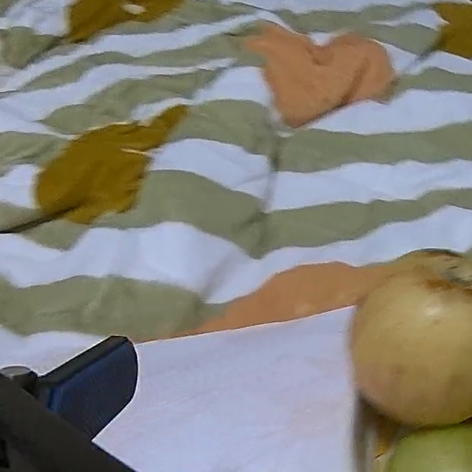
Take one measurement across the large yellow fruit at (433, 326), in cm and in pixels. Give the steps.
True size ~ 6.8 cm
Edge pixels: (408, 423), (453, 253)
Size in pixels = sqrt((453 - 408)**2 + (423 - 253)**2) = 176 px
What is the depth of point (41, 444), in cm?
7.3
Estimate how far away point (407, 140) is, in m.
0.738
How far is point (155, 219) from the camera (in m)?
0.537
